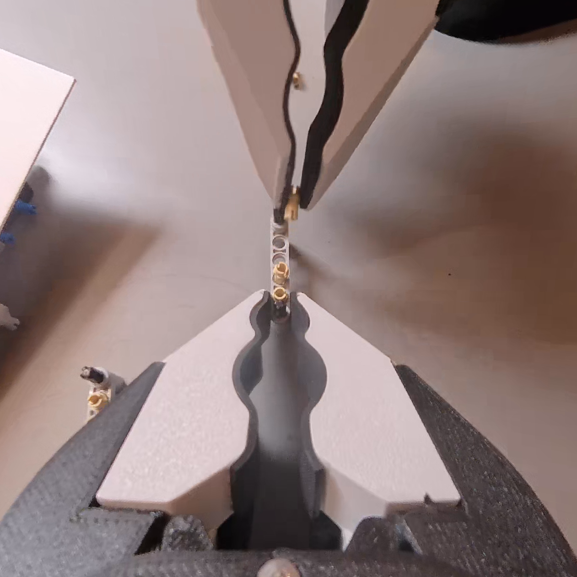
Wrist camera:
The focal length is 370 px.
- Camera distance of the spot at [545, 41]?
Options: 12.1 cm | 24.3 cm | 6.0 cm
- 24.3 cm
- How much distance separates the camera from the spot at [132, 480]?
Options: 10.0 cm | 6.3 cm
- 6.3 cm
- Depth of the spot at [275, 329] from the viewer?
Options: 15.5 cm | 10.6 cm
- 15.5 cm
- How far into the scene is the spot at [39, 405], counting from the camera?
Options: 19.9 cm | 13.5 cm
- 13.5 cm
- Pick the nearer of the spot at [247, 454] and the spot at [261, 385].
Options: the spot at [261, 385] | the spot at [247, 454]
- the spot at [247, 454]
- The spot at [428, 491] is how far from the camera?
Options: 41.5 cm | 6.2 cm | 22.1 cm | 11.7 cm
- 6.2 cm
